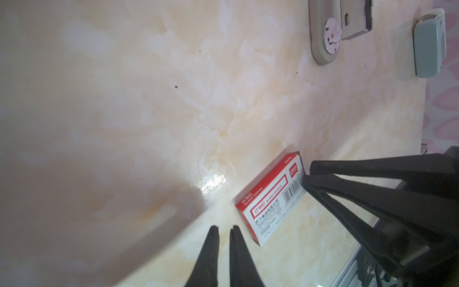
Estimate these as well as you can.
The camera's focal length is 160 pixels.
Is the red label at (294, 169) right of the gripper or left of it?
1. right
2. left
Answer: 1
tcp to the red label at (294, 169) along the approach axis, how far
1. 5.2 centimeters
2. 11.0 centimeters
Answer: 1
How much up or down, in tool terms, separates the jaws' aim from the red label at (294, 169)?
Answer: up: 0.7 centimeters
